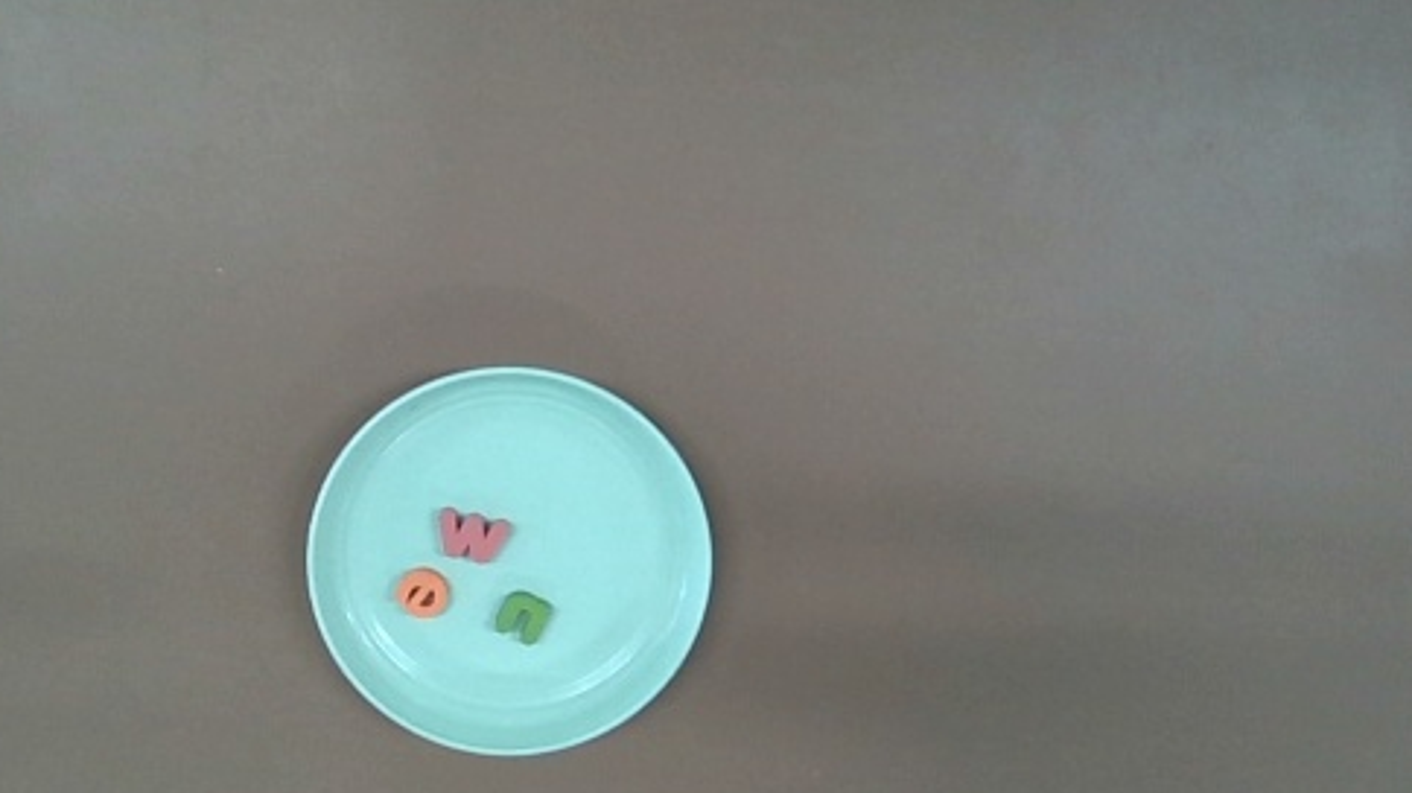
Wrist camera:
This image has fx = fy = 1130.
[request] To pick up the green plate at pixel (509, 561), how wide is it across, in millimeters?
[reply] Approximately 202 millimeters.
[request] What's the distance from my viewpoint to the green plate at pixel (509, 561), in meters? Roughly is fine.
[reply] Somewhere near 0.58 meters.
